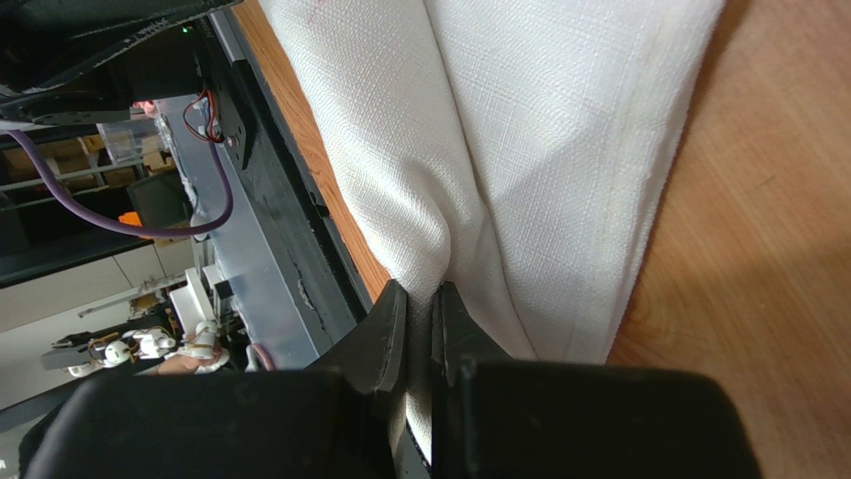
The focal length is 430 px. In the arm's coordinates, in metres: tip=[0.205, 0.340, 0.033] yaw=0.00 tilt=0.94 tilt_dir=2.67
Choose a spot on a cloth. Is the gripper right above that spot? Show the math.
Cloth: at (500, 107)
Where the gripper would land: (469, 263)
Gap right in the image ≈ 0.012 m
Gap up in the image ≈ 0.060 m
Image right, in the arm's axes = (cos(yaw), sin(yaw)) = (cos(0.00), sin(0.00)) = (1.000, 0.000)
Image up, in the arm's axes = (-sin(yaw), cos(yaw)) = (0.000, 1.000)
Move = gap right × image right + gap up × image up = 0.012 × (1.000, 0.000) + 0.060 × (0.000, 1.000) = (0.012, 0.060) m
New position = tip + move = (0.205, 0.340) + (0.012, 0.060) = (0.217, 0.400) m
Length of the move = √(0.012² + 0.060²) = 0.061 m
Lined up (within 0.02 m)? 0.061 ≥ 0.02, so no
